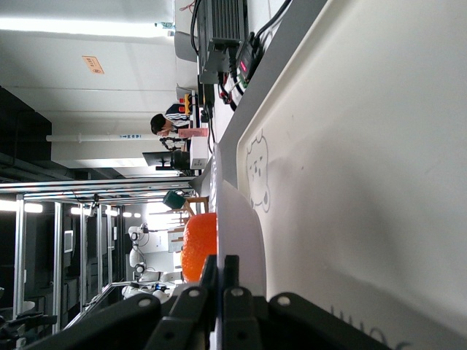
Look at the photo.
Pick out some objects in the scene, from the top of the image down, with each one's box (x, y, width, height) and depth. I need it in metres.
white tray: [237, 0, 230, 349], 0.164 m
black power adapter: [237, 32, 26, 50], 0.368 m
white box: [190, 136, 19, 33], 1.133 m
green bin: [163, 190, 23, 19], 1.132 m
orange fruit: [181, 213, 36, 69], 0.209 m

